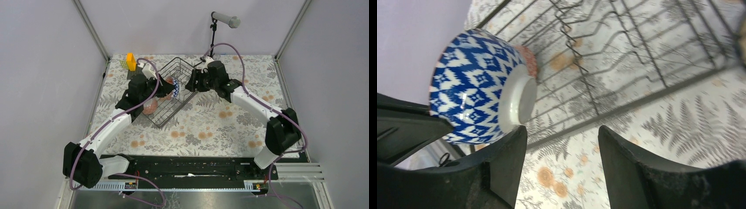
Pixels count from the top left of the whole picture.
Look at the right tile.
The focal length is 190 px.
Edge to edge, how wide is the blue-and-white bowl near <470, 83>? Answer: Looks like 8.9 centimetres.
The blue-and-white bowl near <470, 83> is how far from the camera? Answer: That's 14.1 centimetres.
